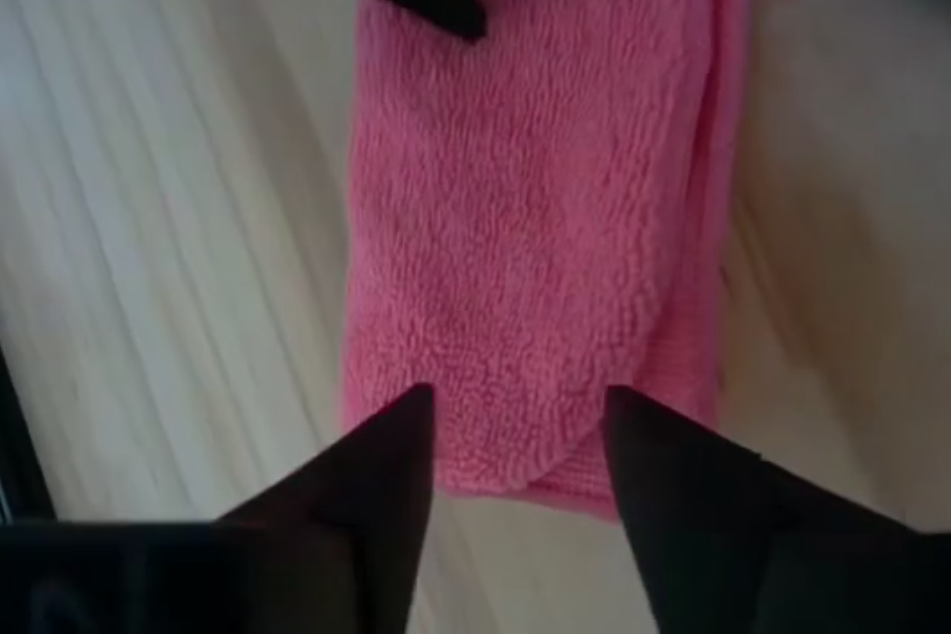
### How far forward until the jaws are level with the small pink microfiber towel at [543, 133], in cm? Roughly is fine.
Roughly 4 centimetres.

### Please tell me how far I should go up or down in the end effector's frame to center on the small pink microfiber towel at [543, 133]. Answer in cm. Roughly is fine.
5 centimetres up.

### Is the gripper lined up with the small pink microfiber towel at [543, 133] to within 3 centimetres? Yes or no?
No.

